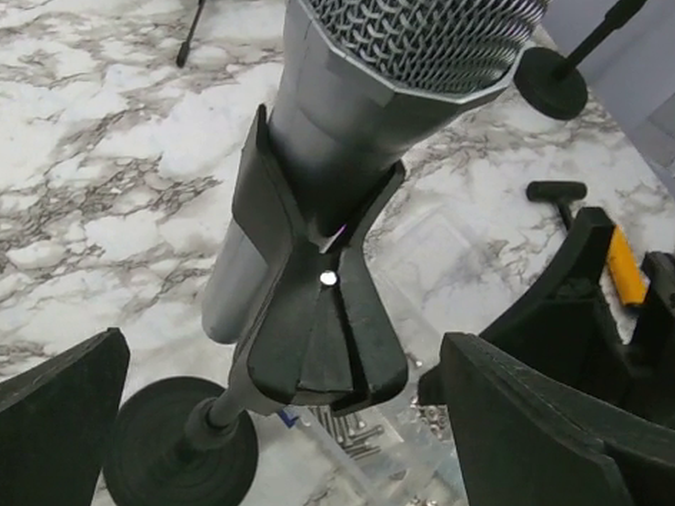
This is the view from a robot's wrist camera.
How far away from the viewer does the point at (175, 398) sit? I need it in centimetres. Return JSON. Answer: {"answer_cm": 40.0}
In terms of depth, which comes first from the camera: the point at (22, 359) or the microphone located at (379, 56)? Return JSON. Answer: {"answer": "microphone located at (379, 56)"}
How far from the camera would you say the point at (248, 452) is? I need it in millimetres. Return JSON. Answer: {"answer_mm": 407}
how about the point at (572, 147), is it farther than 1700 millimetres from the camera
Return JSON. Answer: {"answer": false}
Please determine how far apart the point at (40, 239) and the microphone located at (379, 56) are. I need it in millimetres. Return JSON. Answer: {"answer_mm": 397}
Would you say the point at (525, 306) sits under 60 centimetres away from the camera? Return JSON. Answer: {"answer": true}
